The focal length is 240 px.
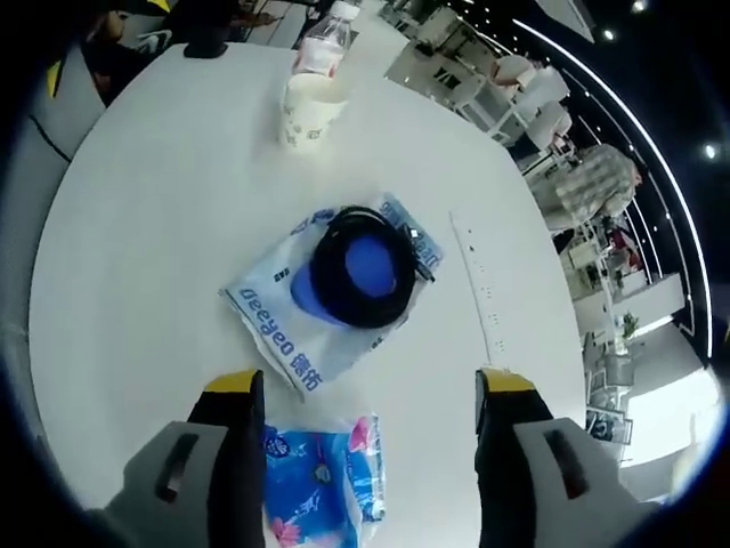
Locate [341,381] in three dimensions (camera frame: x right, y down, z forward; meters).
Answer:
(-0.024, 0.101, 0.200)

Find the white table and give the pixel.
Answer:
(137, 228)

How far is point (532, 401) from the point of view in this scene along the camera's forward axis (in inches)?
2.72

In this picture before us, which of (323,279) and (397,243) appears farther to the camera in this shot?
(397,243)

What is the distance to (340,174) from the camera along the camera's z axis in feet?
0.957

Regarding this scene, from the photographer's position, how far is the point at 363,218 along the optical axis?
0.251 m

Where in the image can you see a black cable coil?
[359, 267]

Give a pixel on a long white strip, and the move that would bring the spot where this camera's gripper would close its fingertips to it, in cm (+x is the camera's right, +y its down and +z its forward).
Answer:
(486, 304), offset (17.2, -0.1, 21.4)

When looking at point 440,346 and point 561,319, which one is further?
point 561,319

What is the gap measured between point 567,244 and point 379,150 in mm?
2292

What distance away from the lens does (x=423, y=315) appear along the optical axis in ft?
0.898

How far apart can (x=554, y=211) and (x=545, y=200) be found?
0.129 metres

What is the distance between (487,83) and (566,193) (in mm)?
1311

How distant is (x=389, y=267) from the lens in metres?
0.247

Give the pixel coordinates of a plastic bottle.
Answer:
(326, 30)

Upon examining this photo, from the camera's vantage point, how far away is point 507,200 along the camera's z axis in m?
0.552

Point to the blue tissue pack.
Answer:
(318, 478)

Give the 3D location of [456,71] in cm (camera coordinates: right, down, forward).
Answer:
(174.8, -392.4, 333.2)

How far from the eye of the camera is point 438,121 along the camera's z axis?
537mm

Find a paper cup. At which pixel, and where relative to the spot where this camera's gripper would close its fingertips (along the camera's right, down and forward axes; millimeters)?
[311,107], offset (-70, -224, 78)

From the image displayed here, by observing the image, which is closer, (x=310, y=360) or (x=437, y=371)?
(x=310, y=360)

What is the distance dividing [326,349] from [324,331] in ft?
0.053

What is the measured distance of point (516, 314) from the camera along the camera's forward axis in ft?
1.245
